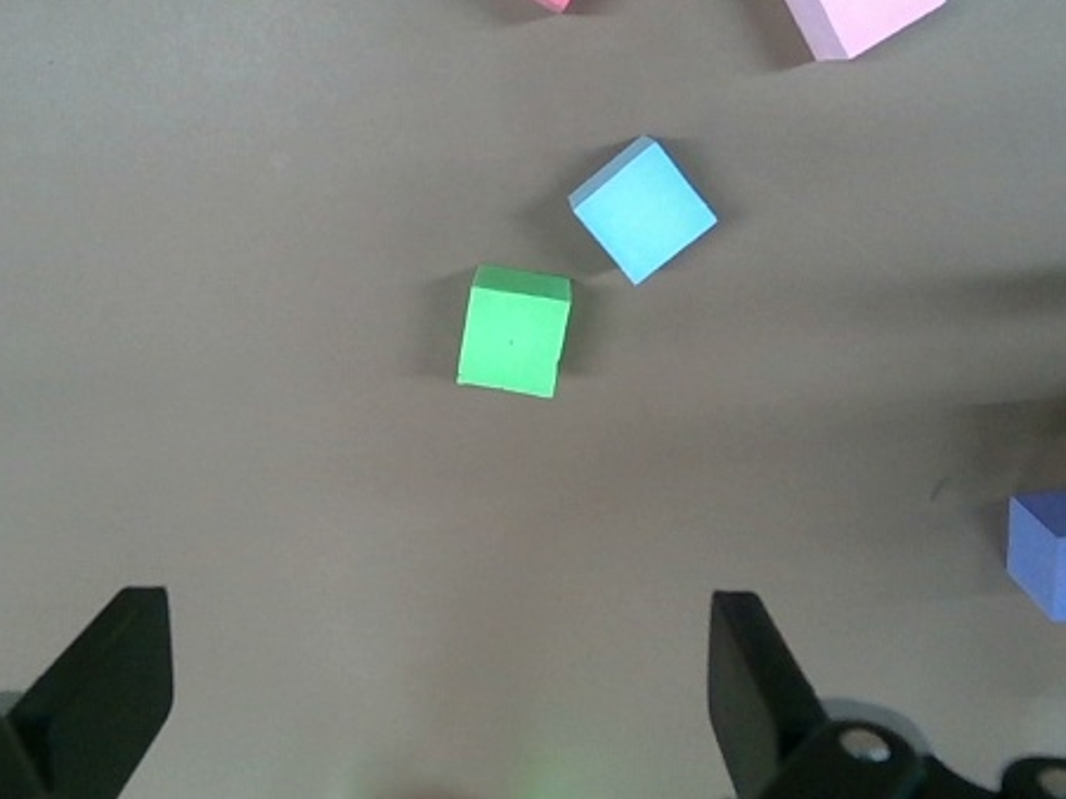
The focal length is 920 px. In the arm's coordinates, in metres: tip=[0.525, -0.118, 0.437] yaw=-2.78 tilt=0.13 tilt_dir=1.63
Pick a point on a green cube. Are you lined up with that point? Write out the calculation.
Green cube: pixel (518, 310)
Going straight down, the gripper lands at: (506, 251)
Offset right in the image ≈ 0.008 m
Offset up in the image ≈ -0.026 m
Image right, in the arm's axes = (cos(yaw), sin(yaw)) = (cos(-2.78), sin(-2.78)) = (-0.935, -0.354)
Image up, in the arm's axes = (-sin(yaw), cos(yaw)) = (0.354, -0.935)
Move = offset right × image right + offset up × image up = 0.008 × (-0.935, -0.354) + (-0.026) × (0.354, -0.935) = (-0.017, 0.021) m
Target = tip + move = (0.525, -0.118) + (-0.017, 0.021) = (0.508, -0.097) m
Distance to move = √((-0.017)² + 0.021²) = 0.027 m
Lined up (within 0.02 m)? 0.027 ≥ 0.02, so no
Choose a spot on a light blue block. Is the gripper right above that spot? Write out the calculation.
Light blue block: pixel (639, 204)
Going straight down, the gripper lands at: (506, 251)
Offset right in the image ≈ 0.079 m
Offset up in the image ≈ 0.036 m
Image right, in the arm's axes = (cos(yaw), sin(yaw)) = (cos(-2.78), sin(-2.78)) = (-0.935, -0.354)
Image up, in the arm's axes = (-sin(yaw), cos(yaw)) = (0.354, -0.935)
Move = offset right × image right + offset up × image up = 0.079 × (-0.935, -0.354) + 0.036 × (0.354, -0.935) = (-0.061, -0.062) m
Target = tip + move = (0.525, -0.118) + (-0.061, -0.062) = (0.464, -0.180) m
Distance to move = √((-0.061)² + (-0.062)²) = 0.087 m
Lined up (within 0.02 m)? 0.087 ≥ 0.02, so no
